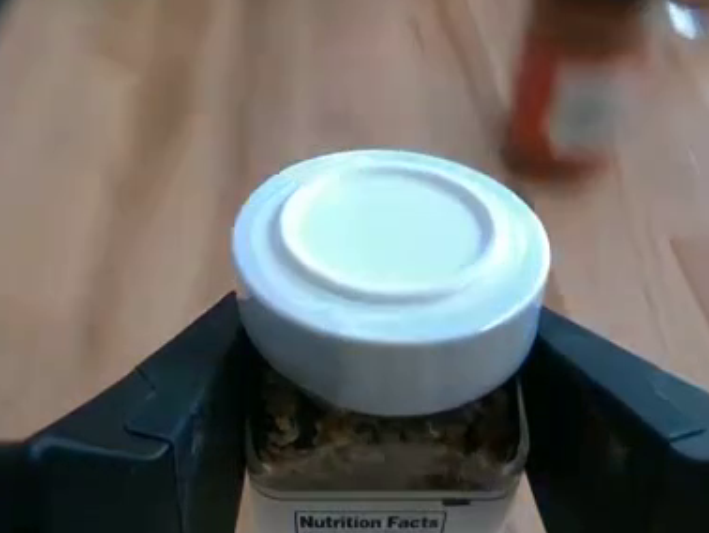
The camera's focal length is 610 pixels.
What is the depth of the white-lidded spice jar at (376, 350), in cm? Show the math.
Physical size: about 3.5 cm
Opposite edges: (259, 350), (527, 350)
Size in pixels = 527 - 259 = 268 px
Depth = focal length * physical size / size in pixels = 610 * 3.5 / 268 = 8.0 cm
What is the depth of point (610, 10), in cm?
18.0
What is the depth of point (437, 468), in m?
0.077
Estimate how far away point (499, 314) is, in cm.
7.2
